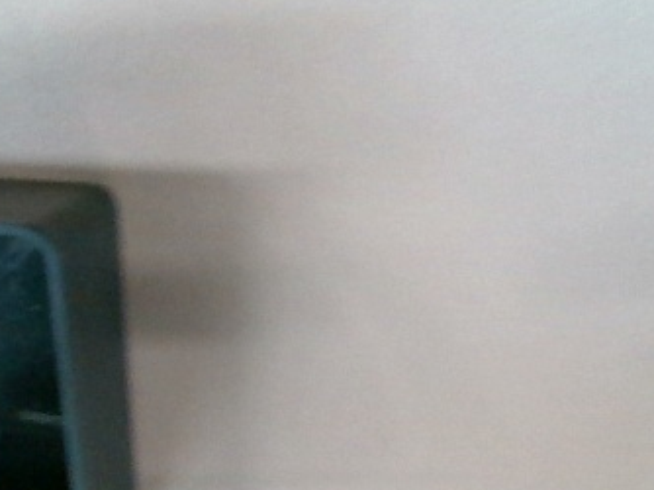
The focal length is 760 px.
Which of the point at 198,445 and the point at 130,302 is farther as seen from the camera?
the point at 198,445

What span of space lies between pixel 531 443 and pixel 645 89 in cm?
18.1

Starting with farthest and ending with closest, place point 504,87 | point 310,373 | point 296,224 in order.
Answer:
point 310,373 → point 296,224 → point 504,87

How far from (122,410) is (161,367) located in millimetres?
33

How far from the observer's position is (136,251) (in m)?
0.377

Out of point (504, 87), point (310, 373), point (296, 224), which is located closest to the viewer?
point (504, 87)

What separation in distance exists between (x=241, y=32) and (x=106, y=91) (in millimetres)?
69

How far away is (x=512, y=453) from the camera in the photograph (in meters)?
0.403

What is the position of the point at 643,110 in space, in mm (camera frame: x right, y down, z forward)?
(136, -57, 349)

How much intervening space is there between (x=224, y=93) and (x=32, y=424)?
0.203 m

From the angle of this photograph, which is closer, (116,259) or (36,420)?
(116,259)

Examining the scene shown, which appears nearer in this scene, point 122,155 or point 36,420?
point 122,155

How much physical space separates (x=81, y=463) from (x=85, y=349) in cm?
4.6

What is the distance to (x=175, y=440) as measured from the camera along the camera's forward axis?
1.348 ft

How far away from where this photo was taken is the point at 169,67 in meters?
0.352

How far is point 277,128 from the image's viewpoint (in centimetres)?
35.8

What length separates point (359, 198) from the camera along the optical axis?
36.6 centimetres

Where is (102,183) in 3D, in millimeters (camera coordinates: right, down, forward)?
(-110, -30, 368)

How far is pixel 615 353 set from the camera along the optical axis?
38.3 centimetres

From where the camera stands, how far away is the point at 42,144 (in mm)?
365

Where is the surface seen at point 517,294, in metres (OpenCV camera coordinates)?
(0.092, 0.025, 0.377)

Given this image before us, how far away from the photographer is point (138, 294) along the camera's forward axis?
1.255 feet

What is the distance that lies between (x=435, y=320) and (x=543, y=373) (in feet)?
0.203
